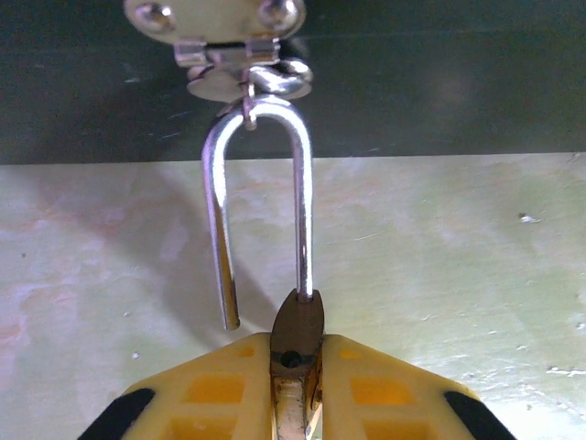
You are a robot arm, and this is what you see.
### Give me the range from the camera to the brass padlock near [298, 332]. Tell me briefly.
The camera is 0.086 m from the brass padlock near [298, 332].

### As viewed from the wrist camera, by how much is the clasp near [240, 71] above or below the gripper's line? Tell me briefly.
Shift 0.064 m up to line up.

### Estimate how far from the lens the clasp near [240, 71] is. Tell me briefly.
It's 0.065 m away.

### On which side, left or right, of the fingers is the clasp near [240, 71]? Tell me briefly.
Hmm, left.

